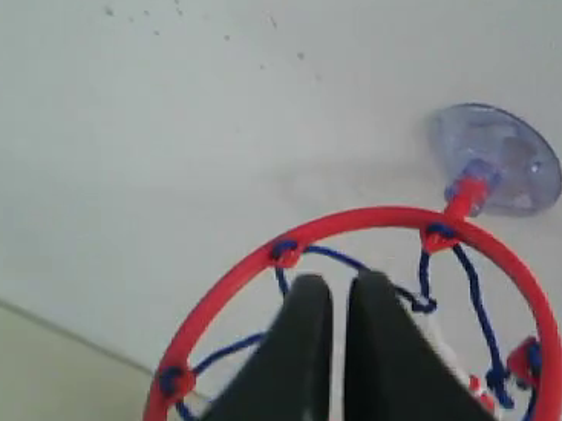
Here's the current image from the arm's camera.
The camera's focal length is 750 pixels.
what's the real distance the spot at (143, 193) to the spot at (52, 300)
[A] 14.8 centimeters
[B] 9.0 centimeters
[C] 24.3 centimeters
C
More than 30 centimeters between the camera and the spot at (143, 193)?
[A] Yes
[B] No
A
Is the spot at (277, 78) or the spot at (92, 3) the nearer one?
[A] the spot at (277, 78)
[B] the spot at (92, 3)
A
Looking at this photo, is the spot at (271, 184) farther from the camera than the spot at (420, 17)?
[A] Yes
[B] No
A
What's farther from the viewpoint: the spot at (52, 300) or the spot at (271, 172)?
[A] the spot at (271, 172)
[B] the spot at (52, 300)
B
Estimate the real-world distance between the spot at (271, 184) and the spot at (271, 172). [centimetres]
0.7 centimeters
